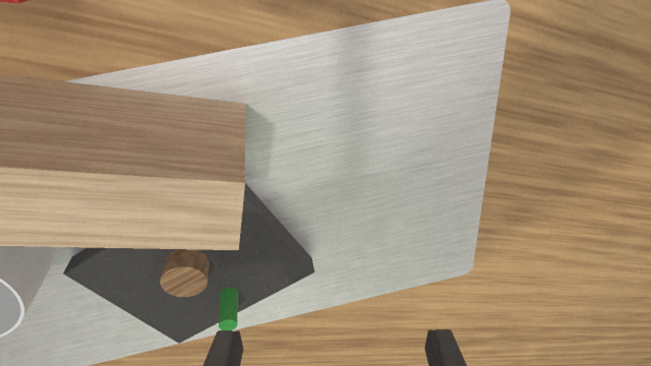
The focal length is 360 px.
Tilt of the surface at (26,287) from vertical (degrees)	0 deg
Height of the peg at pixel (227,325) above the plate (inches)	1.1 in
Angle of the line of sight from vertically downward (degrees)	36 deg
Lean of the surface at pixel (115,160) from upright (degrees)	0 deg
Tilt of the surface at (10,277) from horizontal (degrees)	90 deg
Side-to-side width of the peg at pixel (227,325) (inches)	0.5 in
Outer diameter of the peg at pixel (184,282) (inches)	1.1 in
